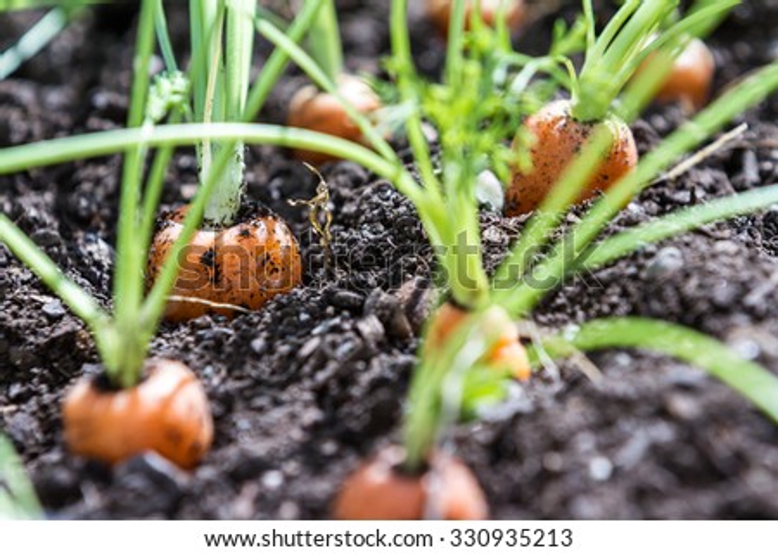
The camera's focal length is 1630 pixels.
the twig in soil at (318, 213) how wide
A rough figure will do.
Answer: 1 cm
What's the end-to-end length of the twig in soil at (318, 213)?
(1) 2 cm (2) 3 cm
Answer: (2) 3 cm
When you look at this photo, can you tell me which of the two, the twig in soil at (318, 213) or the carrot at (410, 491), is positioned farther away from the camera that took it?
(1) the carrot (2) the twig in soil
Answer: (2) the twig in soil
